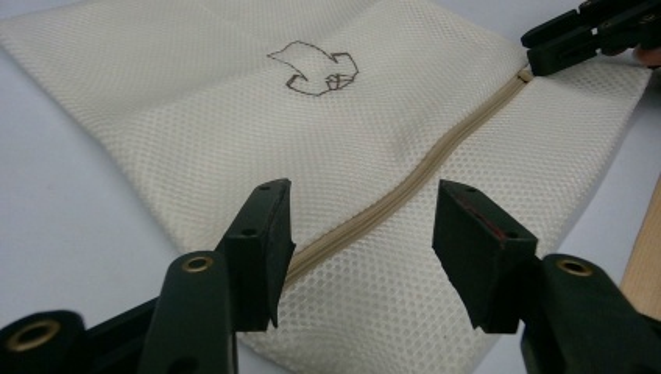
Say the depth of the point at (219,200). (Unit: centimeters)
17.7cm
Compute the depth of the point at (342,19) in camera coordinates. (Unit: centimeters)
30.1cm
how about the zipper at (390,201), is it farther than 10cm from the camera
yes
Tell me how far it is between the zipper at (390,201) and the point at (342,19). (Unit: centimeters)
19.6cm
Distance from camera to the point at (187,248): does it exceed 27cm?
no
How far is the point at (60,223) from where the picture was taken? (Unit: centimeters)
16.3cm
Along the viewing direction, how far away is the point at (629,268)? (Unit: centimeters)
17.4cm
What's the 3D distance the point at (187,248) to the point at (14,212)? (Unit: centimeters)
8.9cm
